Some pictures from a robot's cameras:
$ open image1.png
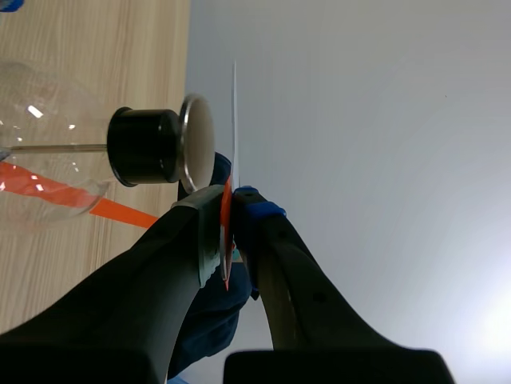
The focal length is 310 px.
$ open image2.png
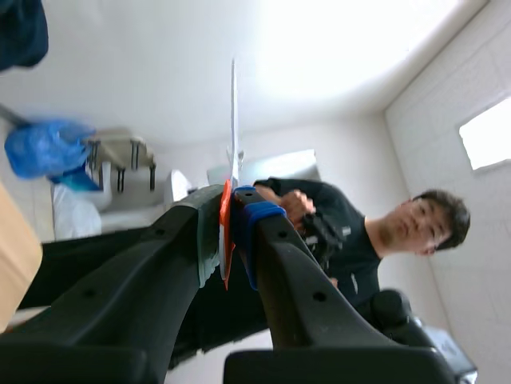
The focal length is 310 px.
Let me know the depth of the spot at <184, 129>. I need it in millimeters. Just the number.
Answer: 2024
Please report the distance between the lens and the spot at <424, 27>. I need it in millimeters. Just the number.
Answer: 1454
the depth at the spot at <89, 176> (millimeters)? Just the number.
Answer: 1871
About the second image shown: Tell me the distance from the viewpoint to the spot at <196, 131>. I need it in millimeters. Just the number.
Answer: 2065
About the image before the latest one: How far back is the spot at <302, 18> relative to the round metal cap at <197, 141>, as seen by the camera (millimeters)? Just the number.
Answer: 664
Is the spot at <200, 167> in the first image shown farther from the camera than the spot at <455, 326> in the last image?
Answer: No.
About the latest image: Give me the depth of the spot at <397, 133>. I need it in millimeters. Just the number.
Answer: 2201
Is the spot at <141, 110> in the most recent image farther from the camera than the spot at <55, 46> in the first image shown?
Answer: Yes.
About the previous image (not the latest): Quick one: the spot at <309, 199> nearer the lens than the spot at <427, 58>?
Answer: No.
